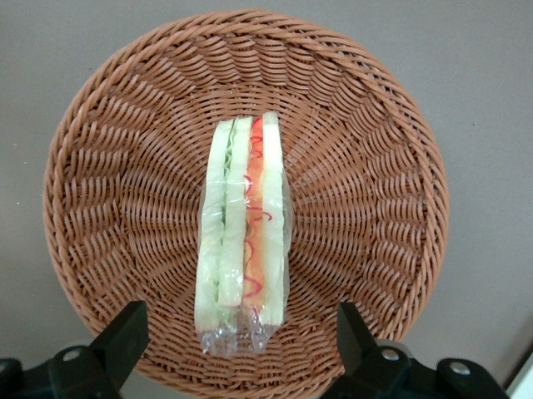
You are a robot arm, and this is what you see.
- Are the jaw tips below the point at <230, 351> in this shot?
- No.
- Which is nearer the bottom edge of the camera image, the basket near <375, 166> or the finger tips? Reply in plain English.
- The finger tips are closer to the bottom edge than the basket near <375, 166>.
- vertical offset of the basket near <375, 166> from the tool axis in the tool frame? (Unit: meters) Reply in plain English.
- The gripper should go 0.066 meters up.
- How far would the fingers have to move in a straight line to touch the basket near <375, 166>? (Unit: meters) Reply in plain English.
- About 0.158 meters from the basket near <375, 166>.
